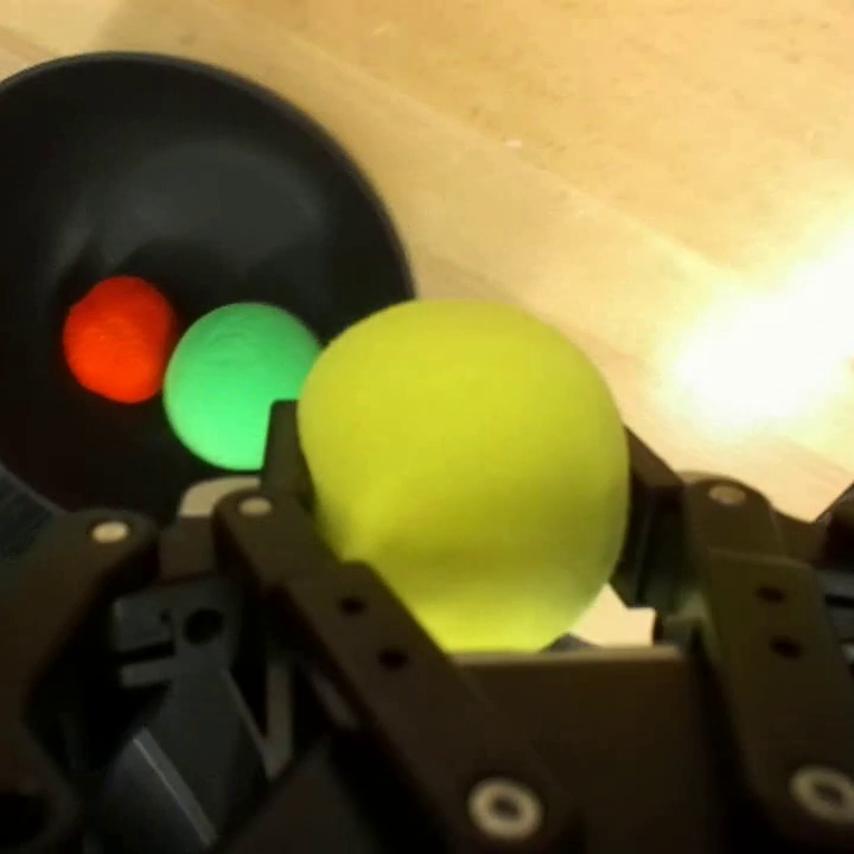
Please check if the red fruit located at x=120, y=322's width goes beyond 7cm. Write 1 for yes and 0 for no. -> 0
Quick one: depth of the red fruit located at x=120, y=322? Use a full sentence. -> Looking through the camera, the red fruit located at x=120, y=322 is about 30cm away.
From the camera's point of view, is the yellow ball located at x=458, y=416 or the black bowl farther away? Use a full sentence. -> Of the pair the black bowl and the yellow ball located at x=458, y=416, the one farther out is the black bowl.
